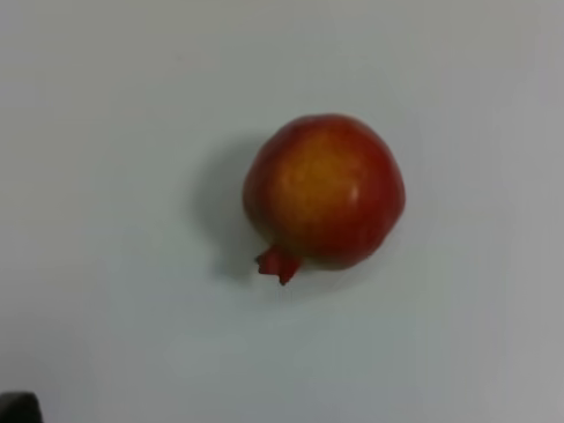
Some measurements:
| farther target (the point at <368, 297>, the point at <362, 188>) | the point at <368, 297> |
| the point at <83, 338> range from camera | 36.7 cm |
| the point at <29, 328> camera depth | 36.9 cm |
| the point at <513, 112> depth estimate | 39.4 cm |
